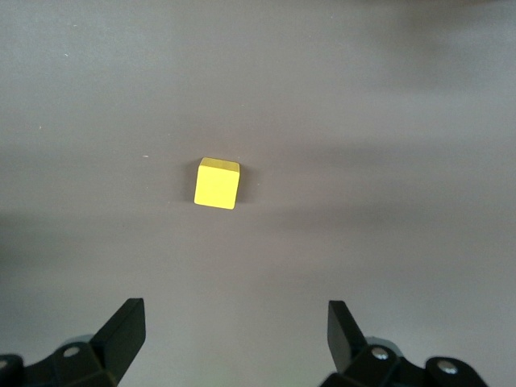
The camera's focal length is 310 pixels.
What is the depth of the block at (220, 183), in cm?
37.6
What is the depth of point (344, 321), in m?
0.126
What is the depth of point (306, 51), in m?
0.378
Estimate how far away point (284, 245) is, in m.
0.462
